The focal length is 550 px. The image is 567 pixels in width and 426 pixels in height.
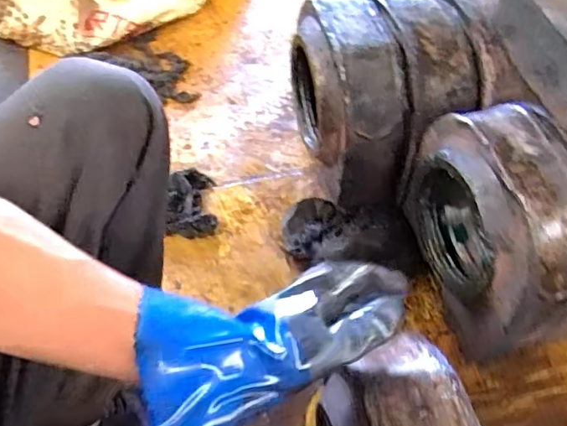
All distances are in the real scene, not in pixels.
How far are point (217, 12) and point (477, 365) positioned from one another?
3.123 ft

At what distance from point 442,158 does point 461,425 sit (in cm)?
37.0

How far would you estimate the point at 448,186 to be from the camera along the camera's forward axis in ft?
2.808

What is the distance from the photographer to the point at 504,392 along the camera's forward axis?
797 millimetres

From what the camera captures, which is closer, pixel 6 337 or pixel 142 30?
pixel 6 337

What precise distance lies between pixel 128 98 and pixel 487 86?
568 mm

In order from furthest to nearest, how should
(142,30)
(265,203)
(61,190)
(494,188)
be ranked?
1. (142,30)
2. (265,203)
3. (494,188)
4. (61,190)

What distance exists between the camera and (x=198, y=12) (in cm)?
128.3

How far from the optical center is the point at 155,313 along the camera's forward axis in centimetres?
38.2

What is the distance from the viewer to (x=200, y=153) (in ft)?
3.522

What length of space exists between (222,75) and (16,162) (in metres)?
0.798

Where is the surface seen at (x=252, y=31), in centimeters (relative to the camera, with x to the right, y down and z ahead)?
(-7.1, -41.8, 125.7)

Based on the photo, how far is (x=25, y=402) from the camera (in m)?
0.478

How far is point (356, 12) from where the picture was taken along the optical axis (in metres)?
0.822

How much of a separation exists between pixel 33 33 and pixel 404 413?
1.116m

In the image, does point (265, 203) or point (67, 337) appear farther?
point (265, 203)

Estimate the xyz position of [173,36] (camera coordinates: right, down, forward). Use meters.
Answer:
(-0.258, -0.415, 1.287)

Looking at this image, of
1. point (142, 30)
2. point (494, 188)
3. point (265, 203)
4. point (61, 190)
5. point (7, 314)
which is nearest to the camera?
point (7, 314)

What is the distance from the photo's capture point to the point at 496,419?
77.0cm

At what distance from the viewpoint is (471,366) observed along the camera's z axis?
82.1 cm

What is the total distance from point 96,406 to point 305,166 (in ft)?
1.850

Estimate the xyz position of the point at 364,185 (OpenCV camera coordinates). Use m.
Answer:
(0.132, -0.044, 0.884)

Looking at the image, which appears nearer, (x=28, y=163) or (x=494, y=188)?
(x=28, y=163)
